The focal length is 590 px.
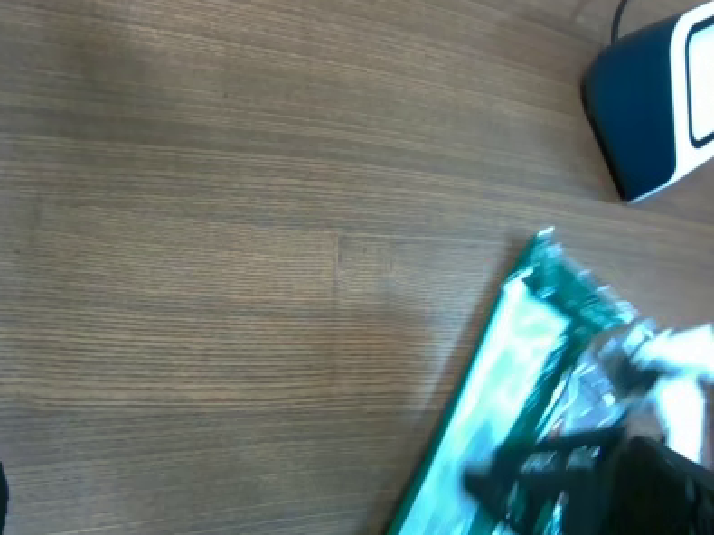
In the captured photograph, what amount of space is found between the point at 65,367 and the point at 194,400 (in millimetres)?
65

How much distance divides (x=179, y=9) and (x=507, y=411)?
1.040ft

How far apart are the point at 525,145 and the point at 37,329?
33.9cm

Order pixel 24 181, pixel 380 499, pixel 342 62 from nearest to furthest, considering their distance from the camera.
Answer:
pixel 24 181
pixel 380 499
pixel 342 62

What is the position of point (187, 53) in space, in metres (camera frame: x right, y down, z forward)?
(-0.096, -0.121, 0.323)

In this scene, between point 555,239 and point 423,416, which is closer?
point 423,416

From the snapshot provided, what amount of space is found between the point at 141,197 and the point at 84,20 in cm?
10.0

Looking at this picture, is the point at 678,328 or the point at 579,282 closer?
the point at 579,282

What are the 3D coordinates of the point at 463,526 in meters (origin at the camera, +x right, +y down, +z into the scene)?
(0.063, 0.155, 0.356)

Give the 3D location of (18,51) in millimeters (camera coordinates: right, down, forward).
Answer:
(-170, -109, 281)

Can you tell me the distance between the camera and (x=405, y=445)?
0.35 meters

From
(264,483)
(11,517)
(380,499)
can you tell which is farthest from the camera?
(380,499)

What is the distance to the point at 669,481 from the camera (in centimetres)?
8.1

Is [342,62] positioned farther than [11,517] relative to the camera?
Yes

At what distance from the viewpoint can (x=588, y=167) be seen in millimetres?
460

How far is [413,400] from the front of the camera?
360 millimetres

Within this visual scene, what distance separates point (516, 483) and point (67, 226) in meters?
0.26

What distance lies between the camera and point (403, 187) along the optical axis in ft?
1.24

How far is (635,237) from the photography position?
18.68 inches

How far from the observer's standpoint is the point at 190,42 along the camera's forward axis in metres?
0.33

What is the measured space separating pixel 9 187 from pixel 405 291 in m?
0.23

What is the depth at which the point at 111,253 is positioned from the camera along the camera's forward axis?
0.29 m

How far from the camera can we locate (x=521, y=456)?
14.15 inches
